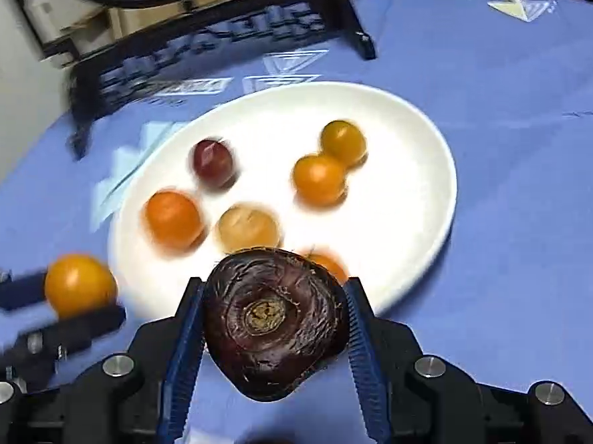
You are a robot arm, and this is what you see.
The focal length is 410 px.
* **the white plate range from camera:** 27.5 cm
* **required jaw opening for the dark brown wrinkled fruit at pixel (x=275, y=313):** 3.9 cm
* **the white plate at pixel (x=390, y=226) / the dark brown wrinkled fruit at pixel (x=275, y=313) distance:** 18.7 cm
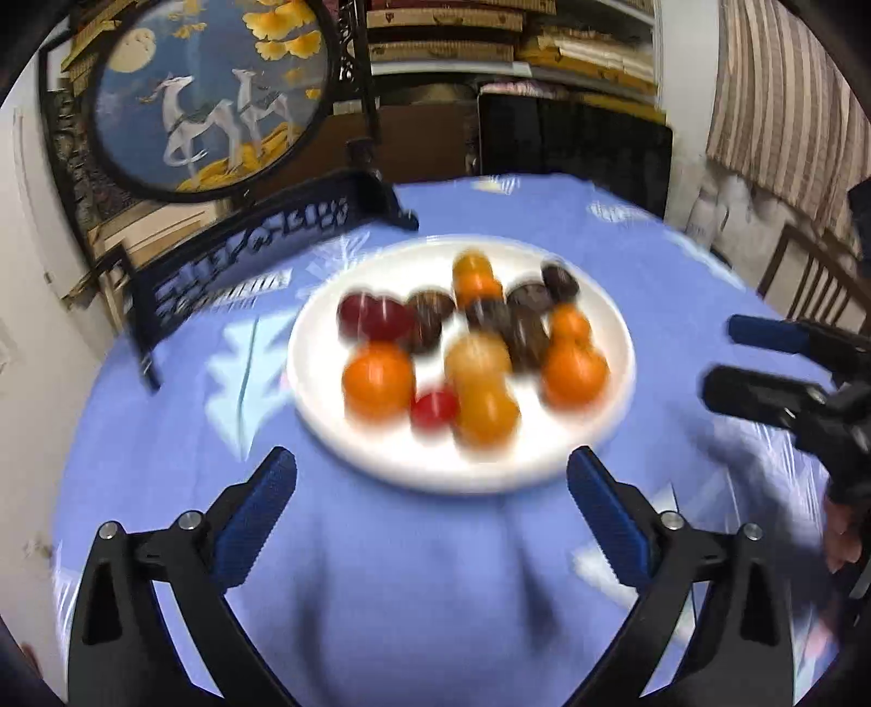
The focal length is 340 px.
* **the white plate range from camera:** 15.9 cm
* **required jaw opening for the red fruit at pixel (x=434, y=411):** 3.0 cm
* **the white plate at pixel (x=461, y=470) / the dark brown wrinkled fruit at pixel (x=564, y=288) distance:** 18.4 cm
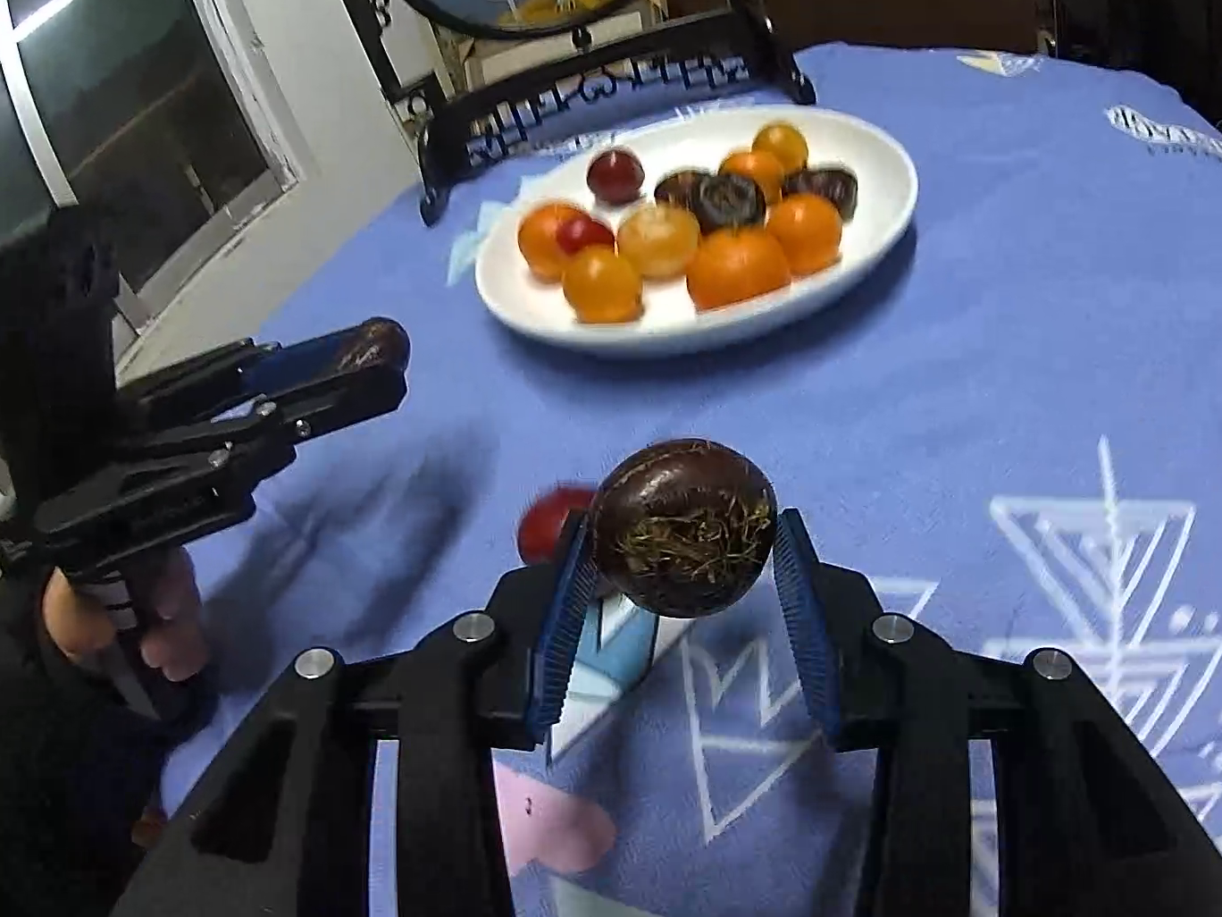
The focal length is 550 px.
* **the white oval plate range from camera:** 21.7 cm
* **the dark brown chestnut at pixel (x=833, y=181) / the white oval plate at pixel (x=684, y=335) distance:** 14.2 cm
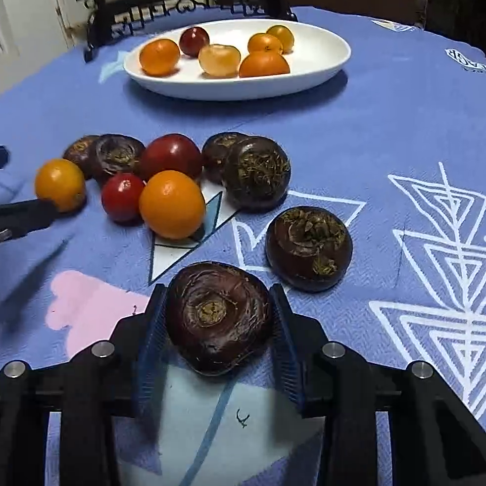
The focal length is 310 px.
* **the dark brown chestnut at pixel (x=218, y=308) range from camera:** 10.7 cm
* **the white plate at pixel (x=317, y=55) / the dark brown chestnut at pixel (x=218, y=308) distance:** 33.0 cm
